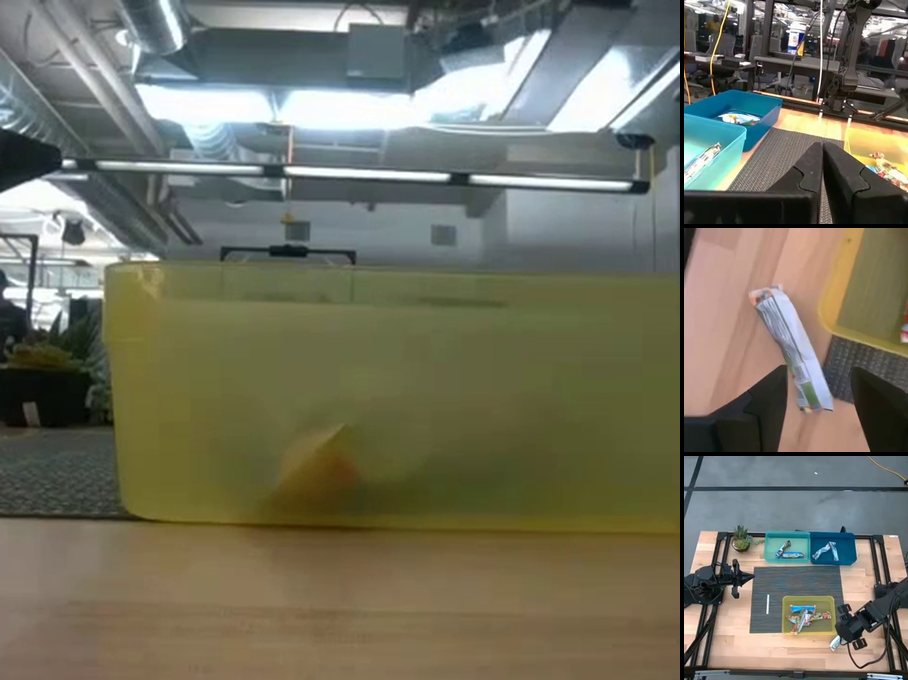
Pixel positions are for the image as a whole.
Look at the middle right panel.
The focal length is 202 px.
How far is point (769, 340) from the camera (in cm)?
21.8
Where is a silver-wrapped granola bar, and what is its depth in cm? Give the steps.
Location: (790, 346)
Edges: (765, 288), (820, 408)
Span in pixels = √((820 − 765)² + (408 − 288)²) = 132 px
Physical span ≈ 13.7 cm
Distance = focal length × physical span ÷ span in pixels = 202 × 13.7 ÷ 132 = 21.0 cm
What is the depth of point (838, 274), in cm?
20.6
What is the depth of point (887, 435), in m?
0.071
